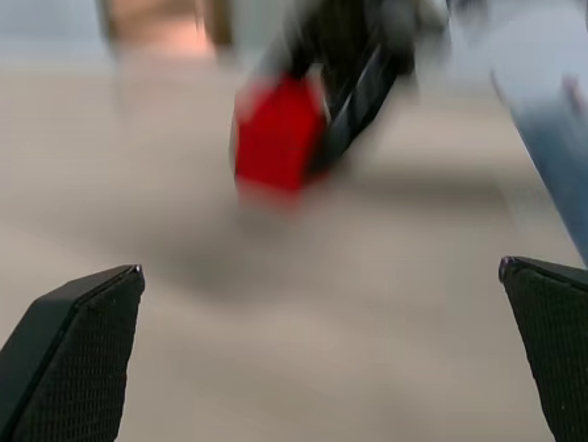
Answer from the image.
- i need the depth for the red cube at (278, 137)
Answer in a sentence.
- From the lens, the red cube at (278, 137) is about 22.3 centimetres away.
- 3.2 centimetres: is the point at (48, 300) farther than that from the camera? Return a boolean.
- true
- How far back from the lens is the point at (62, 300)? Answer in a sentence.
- From the lens, the point at (62, 300) is about 7.4 centimetres away.
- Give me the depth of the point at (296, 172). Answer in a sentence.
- The camera is separated from the point at (296, 172) by 22.3 centimetres.
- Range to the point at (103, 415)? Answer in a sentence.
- Looking through the camera, the point at (103, 415) is about 7.6 centimetres away.
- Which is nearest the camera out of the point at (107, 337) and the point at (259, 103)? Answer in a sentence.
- Of the point at (259, 103) and the point at (107, 337), the one nearer the lens is the point at (107, 337).
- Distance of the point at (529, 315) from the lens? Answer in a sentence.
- The depth of the point at (529, 315) is 9.2 centimetres.
